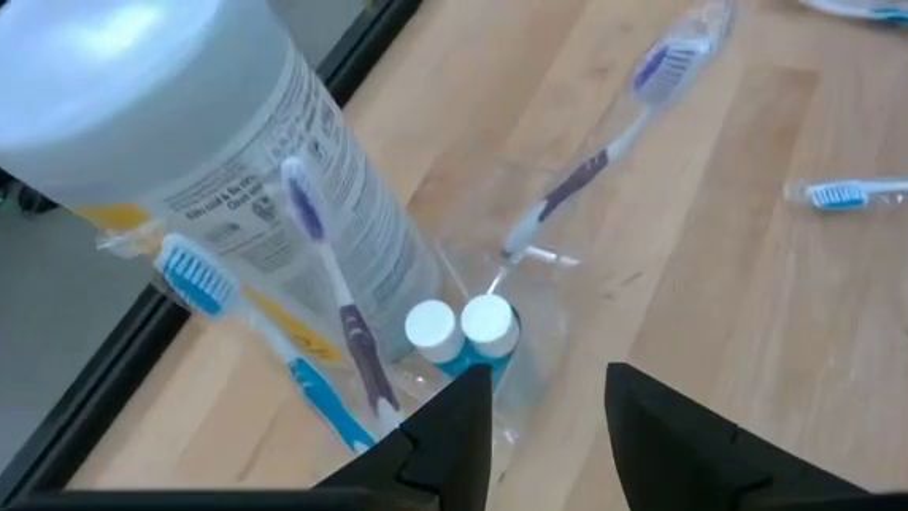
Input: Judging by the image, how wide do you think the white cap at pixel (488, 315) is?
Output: 2.2 cm
